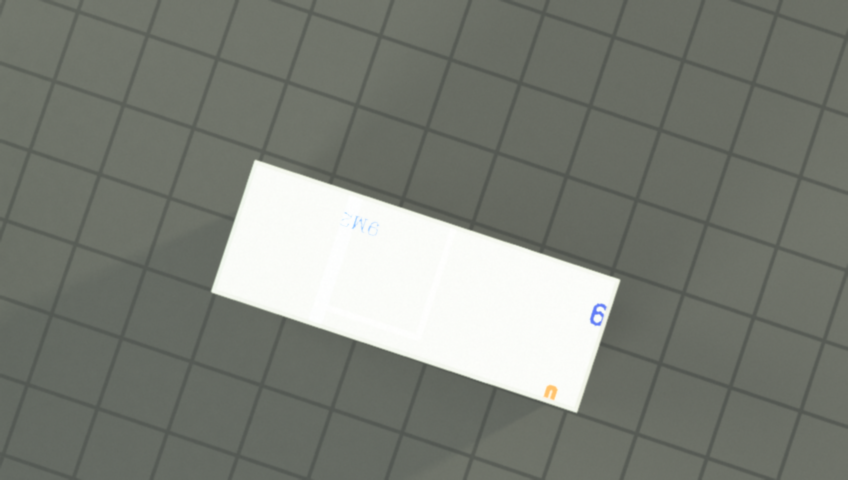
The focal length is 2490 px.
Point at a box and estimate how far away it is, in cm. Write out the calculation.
Position in the image: (415, 286)
Endpoints: (233, 226), (597, 345)
Size in pixels = √((597 − 233)² + (345 − 226)²) = 383 px
True size ≈ 7.1 cm
Distance = focal length × true size / size in pixels = 2490 × 7.1 / 383 = 46.2 cm
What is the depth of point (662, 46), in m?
0.55
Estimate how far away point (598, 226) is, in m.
0.55
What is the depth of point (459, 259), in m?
0.46
